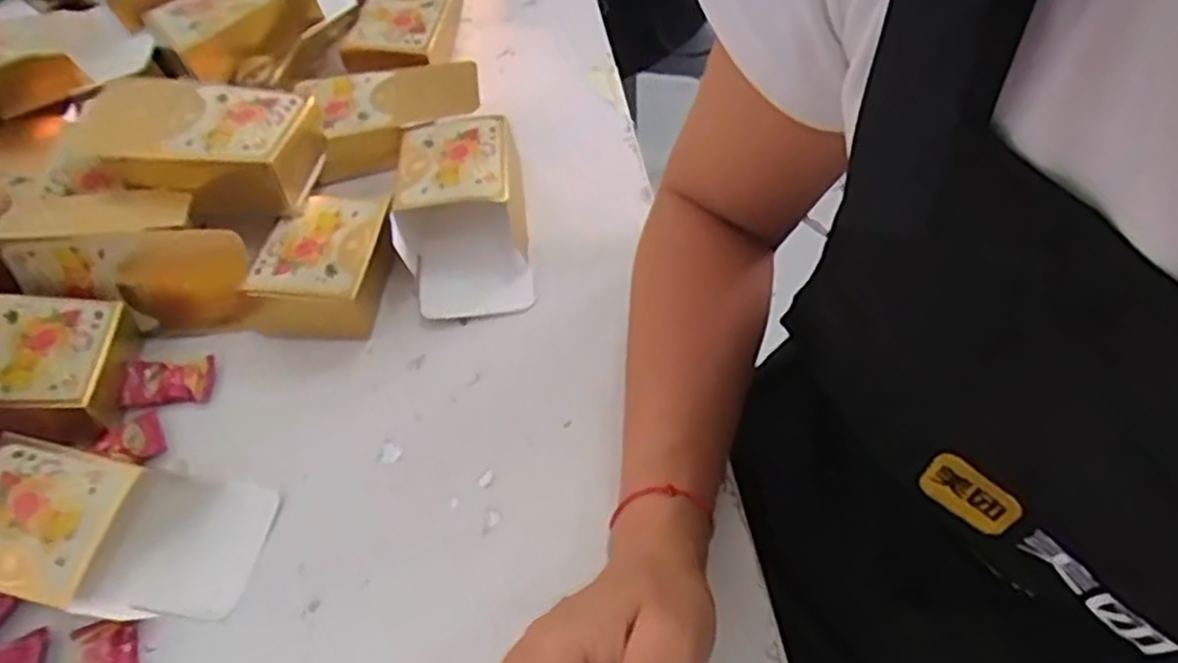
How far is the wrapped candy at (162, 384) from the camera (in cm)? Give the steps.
Endpoints: (123, 385), (216, 378)
Physical span ≈ 5.5 cm
Span in pixels = √((216 - 123)² + (385 - 378)²) = 93 px
Focal length ≈ 790 px
Depth = focal length × physical span / span in pixels = 790 × 5.5 / 93 = 46.7 cm
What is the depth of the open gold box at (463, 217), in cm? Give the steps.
Endpoints: (462, 116), (462, 319)
Physical span ≈ 12.8 cm
Span in pixels = 319 - 116 = 203 px
Depth = focal length × physical span / span in pixels = 790 × 12.8 / 203 = 49.8 cm
